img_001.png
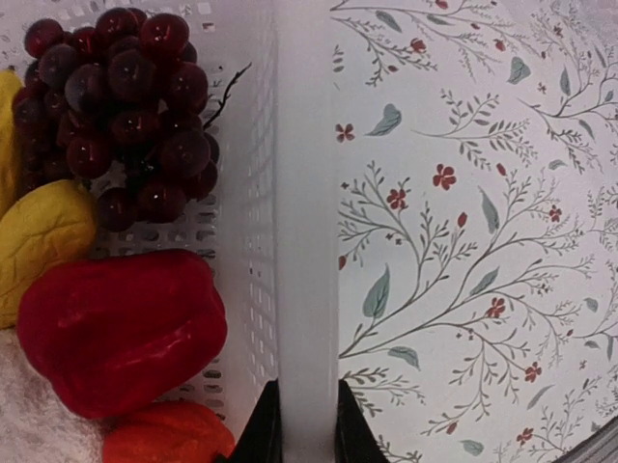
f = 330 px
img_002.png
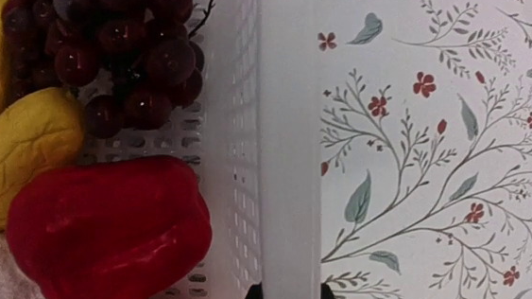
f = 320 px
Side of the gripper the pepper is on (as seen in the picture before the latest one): left
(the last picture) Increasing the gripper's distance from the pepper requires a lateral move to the right.
